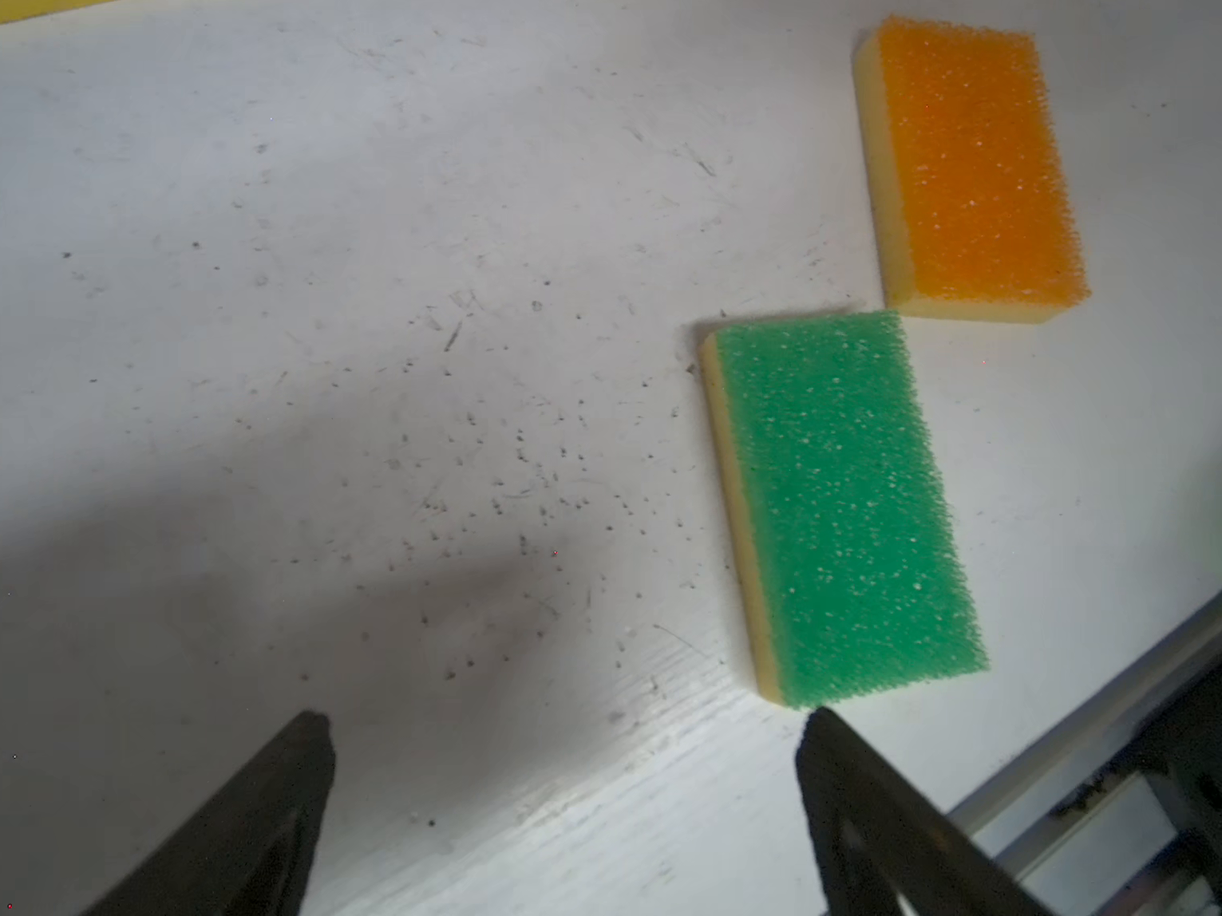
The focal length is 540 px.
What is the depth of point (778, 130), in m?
0.225
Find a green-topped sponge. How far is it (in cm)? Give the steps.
Location: (860, 611)
Edge pixels: (731, 525), (940, 479)
Apparent size = sqrt((940 - 731)**2 + (525 - 479)**2) = 214 px
Real size ~ 7.0 cm
Distance from the camera = focal length * real size / apparent size = 540 * 7.0 / 214 = 17.7 cm
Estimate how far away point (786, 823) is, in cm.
17.1
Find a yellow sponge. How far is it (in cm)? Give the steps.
Location: (966, 179)
Edge pixels: (948, 24), (990, 320)
Apparent size = sqrt((990 - 948)**2 + (320 - 24)**2) = 299 px
Real size ~ 11.8 cm
Distance from the camera = focal length * real size / apparent size = 540 * 11.8 / 299 = 21.3 cm
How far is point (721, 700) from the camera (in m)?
0.176
